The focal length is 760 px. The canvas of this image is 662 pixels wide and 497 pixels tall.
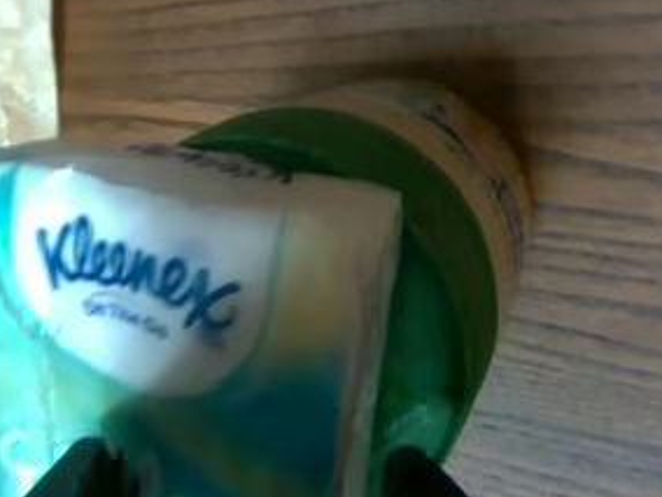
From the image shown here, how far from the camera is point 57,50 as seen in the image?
8.28 inches

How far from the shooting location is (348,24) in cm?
18.2

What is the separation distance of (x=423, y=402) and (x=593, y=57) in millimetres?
95

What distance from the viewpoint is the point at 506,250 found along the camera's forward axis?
0.139 meters

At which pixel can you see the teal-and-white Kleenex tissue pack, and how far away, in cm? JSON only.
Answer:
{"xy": [185, 292], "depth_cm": 8.4}

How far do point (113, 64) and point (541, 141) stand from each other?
0.117 m

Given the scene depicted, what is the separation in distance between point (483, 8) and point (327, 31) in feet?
0.124

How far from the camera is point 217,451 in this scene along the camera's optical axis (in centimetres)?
8.8

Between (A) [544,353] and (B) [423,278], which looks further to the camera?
(A) [544,353]

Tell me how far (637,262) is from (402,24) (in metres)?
0.076

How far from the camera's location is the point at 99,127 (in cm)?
21.4

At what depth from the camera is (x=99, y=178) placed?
0.290ft

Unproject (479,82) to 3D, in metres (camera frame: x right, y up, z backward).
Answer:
(0.034, 0.038, -0.176)

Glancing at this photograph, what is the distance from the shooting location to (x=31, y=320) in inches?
3.67

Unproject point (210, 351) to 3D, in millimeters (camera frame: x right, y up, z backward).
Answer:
(-14, -11, -85)

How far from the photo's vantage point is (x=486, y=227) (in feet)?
0.418

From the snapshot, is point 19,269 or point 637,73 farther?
point 637,73
